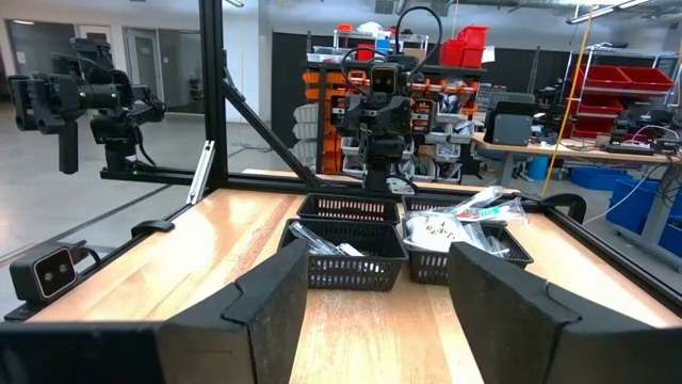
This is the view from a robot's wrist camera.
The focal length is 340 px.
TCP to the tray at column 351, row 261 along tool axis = 25 cm
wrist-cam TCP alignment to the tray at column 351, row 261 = Left 0 cm, down 16 cm
